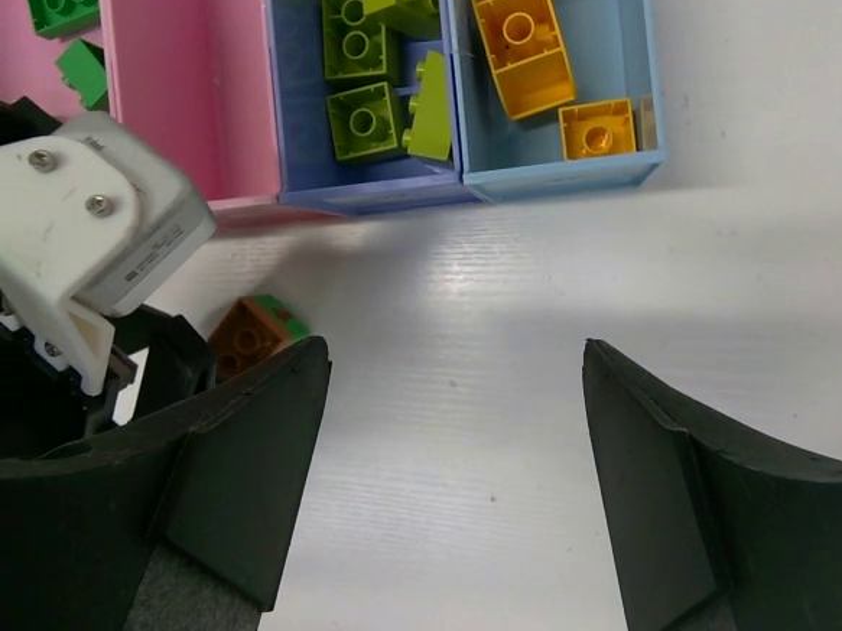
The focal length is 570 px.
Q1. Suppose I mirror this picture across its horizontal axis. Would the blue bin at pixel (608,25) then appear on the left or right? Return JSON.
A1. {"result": "right"}

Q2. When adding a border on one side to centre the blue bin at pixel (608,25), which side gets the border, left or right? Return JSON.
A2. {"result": "right"}

